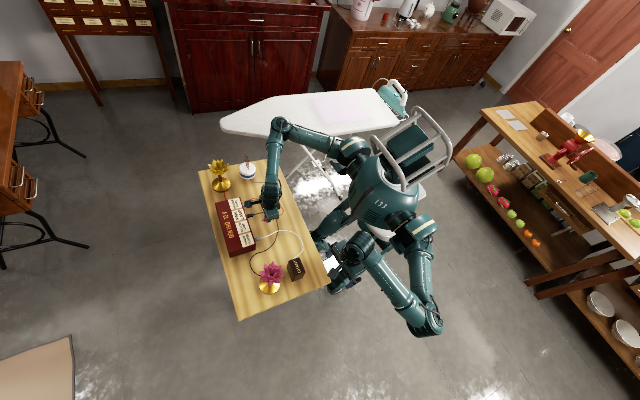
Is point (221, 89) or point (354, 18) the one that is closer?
point (221, 89)

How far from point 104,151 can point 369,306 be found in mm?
2431

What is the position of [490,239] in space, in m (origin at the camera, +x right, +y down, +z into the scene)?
(1.646, 0.381, 2.516)

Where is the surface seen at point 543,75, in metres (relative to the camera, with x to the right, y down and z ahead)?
(3.266, -1.819, 3.808)

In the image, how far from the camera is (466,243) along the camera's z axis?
2424 mm

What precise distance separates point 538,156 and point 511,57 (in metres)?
3.096

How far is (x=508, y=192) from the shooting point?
255.0cm

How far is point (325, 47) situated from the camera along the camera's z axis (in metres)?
3.011

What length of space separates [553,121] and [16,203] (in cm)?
348.4

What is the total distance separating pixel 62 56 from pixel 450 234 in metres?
3.711

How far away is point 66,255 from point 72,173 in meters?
0.678

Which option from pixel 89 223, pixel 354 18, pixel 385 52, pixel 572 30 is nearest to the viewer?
pixel 89 223

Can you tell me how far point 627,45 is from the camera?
120.16 inches

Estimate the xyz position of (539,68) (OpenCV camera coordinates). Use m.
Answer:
(3.231, -1.936, 3.836)

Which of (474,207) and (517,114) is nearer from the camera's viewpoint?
(517,114)

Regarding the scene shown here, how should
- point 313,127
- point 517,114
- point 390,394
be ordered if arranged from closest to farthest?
point 313,127 → point 390,394 → point 517,114

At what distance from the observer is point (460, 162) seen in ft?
8.669

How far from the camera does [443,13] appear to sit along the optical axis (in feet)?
10.397

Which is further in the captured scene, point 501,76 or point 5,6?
point 501,76

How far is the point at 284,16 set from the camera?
83.87 inches

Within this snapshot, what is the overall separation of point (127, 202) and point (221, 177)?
1.223 m

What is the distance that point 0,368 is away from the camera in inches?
51.84

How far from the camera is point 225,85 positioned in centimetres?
240.8
